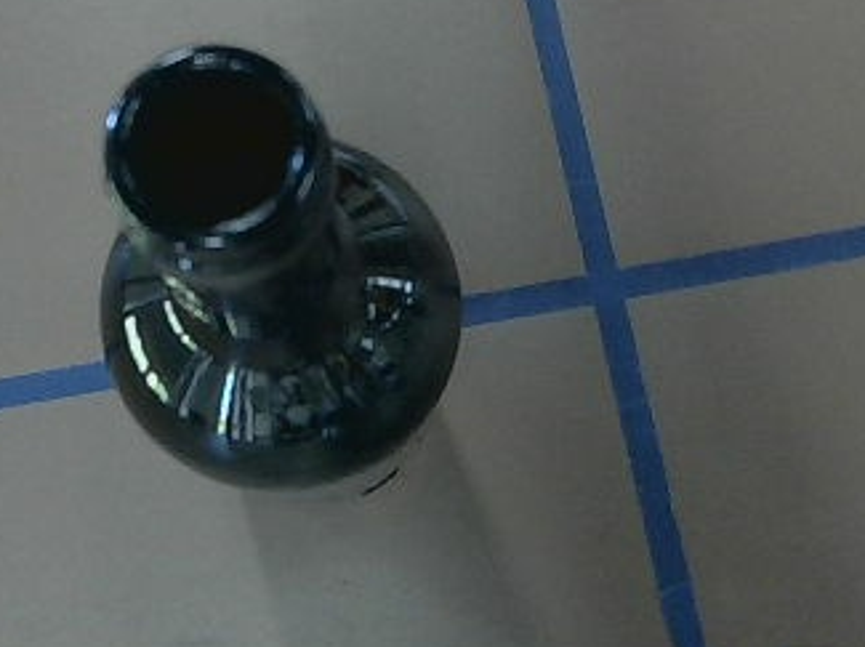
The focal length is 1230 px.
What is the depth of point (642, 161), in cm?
40.1
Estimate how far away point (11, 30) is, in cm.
43.4
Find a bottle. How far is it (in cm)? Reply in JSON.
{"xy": [283, 296], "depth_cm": 17.8}
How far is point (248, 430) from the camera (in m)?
0.229
